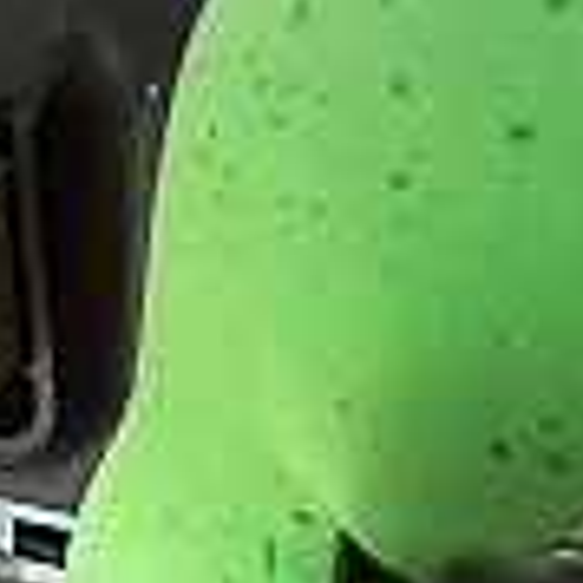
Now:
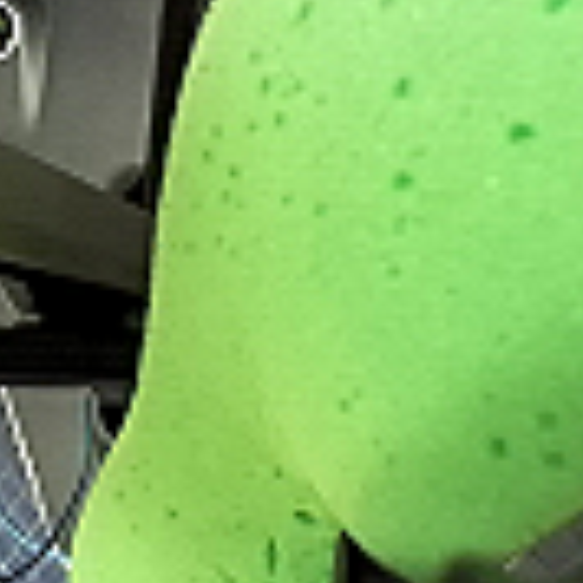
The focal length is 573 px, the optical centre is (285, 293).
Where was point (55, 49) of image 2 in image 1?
out of view
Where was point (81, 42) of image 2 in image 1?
out of view
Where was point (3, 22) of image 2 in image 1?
out of view
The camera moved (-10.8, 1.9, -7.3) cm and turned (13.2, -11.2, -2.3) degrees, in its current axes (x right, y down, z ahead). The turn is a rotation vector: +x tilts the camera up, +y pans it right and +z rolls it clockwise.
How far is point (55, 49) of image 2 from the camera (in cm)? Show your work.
Match in image 1: out of view, so can't triangulate
Estimated depth ≈ 51.1 cm
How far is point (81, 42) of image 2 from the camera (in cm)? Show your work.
Match in image 1: out of view, so can't triangulate
Estimated depth ≈ 50.0 cm
